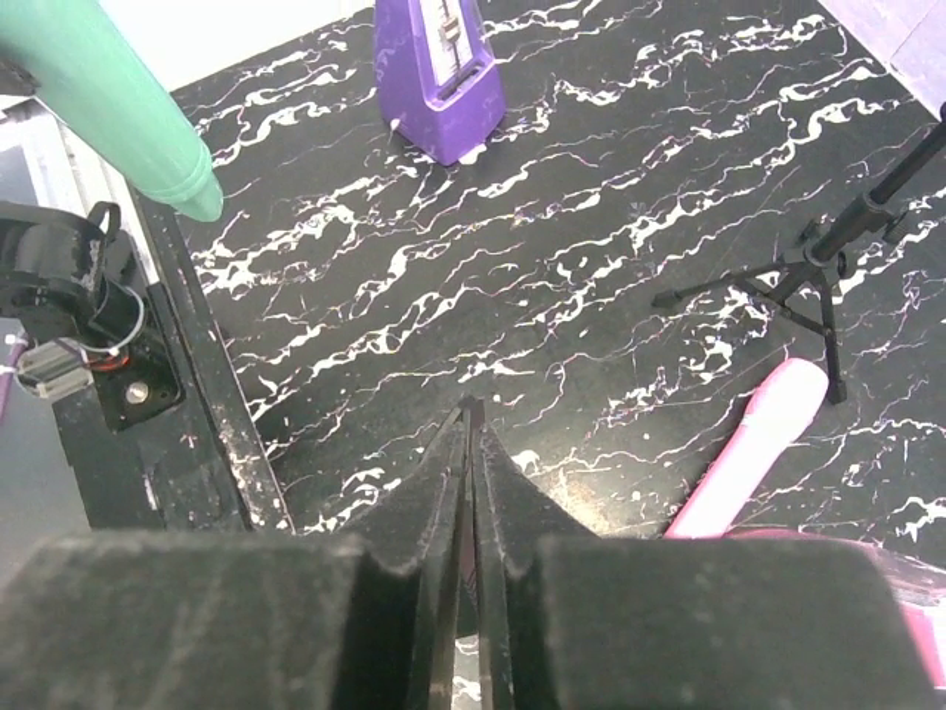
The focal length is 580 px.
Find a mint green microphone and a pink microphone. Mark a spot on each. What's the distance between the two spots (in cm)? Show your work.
Mint green microphone: at (93, 80), depth ≈ 16.2 cm
Pink microphone: at (787, 400), depth ≈ 43.3 cm
Difference across the image ≈ 36.0 cm
Depth difference = 43.3 − 16.2 = 27.1 cm
Straight-line distance = √(difference across the image² + depth difference²) = √(36.0² + 27.1²) = 45.1 cm
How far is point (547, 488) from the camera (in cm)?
46.3
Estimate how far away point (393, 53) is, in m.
0.495
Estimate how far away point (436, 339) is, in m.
0.512
